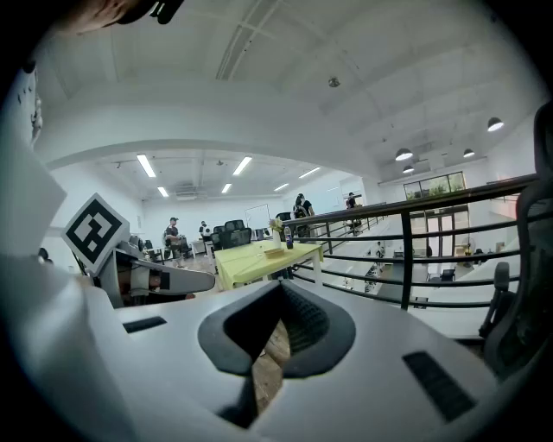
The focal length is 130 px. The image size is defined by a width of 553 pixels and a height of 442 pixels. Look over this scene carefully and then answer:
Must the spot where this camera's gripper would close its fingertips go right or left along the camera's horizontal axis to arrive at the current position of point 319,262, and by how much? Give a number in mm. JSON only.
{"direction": "right", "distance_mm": 365}

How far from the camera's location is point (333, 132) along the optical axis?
2880mm

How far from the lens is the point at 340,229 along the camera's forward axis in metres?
2.95

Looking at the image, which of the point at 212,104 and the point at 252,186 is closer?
the point at 212,104

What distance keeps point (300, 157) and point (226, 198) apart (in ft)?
16.05

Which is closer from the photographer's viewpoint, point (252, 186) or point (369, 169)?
point (369, 169)

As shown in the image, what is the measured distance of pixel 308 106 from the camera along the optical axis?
2.38 metres

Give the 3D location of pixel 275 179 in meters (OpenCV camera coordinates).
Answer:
(-0.246, -1.794, 6.038)

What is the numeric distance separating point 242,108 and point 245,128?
14.98 inches

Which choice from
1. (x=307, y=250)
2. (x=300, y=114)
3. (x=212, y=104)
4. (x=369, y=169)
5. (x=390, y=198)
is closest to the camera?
(x=307, y=250)

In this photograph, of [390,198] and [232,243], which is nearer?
[232,243]

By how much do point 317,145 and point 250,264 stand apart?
8.976ft

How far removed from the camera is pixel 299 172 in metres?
5.88

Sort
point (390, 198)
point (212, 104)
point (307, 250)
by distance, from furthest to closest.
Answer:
point (390, 198) → point (212, 104) → point (307, 250)

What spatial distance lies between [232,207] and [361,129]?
6055 mm

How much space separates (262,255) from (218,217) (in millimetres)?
5771

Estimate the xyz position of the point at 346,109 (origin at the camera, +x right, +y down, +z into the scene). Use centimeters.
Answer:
(161.6, -264.7, 242.6)

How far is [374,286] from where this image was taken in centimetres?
356.0

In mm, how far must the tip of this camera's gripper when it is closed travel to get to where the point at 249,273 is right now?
752

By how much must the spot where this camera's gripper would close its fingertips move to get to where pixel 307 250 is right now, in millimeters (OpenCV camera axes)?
(230, 223, 952)

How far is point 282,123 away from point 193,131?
1.48 m

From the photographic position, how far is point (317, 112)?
2.54 meters

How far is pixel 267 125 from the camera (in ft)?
6.18

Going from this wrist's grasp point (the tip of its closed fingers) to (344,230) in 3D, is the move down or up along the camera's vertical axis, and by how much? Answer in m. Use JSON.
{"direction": "down", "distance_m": 0.285}

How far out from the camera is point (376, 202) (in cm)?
485.1

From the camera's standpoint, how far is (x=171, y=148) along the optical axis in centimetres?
128.5

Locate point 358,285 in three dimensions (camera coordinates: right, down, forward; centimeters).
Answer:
(224.3, 195.5, 320.3)
